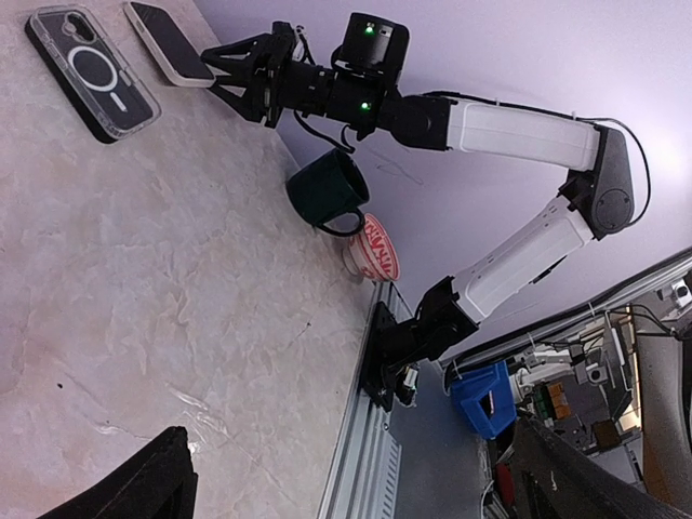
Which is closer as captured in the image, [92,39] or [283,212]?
[92,39]

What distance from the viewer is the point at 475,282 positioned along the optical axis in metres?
0.467

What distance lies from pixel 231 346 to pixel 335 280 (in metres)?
0.250

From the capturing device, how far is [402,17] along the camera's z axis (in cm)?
53.1

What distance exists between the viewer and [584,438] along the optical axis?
9.871 feet

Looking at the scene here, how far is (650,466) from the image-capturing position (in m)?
2.676

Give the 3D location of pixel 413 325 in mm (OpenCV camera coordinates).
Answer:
(92, 92, 523)

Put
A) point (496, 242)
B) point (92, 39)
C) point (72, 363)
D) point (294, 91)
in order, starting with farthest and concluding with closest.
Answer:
point (496, 242) → point (294, 91) → point (92, 39) → point (72, 363)

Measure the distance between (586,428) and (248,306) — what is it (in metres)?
4.066

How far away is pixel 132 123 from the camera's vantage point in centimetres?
27.5

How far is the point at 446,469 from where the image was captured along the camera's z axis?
1.926 ft

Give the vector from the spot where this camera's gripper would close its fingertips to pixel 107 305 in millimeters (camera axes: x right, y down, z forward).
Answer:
(-158, -21, 121)

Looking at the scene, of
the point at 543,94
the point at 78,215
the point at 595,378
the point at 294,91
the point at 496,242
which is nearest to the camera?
the point at 78,215

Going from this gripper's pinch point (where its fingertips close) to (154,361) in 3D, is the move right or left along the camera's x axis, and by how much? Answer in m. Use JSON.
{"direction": "left", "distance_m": 0.132}

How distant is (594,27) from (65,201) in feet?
2.416

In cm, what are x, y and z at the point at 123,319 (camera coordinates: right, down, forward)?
(-14.9, 4.0, 22.4)

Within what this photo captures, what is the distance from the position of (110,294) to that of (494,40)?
0.621 m

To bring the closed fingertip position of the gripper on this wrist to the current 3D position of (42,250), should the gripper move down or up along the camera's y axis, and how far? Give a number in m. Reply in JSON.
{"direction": "up", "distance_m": 0.057}

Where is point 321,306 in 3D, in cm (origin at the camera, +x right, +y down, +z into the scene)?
(-3.2, 5.8, 47.5)

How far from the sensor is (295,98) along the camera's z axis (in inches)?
15.37

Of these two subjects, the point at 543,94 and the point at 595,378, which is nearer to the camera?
the point at 543,94

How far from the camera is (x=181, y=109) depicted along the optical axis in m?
0.373

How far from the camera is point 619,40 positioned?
0.454 meters

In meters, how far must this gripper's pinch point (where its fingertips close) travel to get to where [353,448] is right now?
0.334

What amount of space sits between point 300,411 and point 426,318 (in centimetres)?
22.9

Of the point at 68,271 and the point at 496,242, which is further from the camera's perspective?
the point at 496,242

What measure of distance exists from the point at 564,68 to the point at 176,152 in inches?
23.26
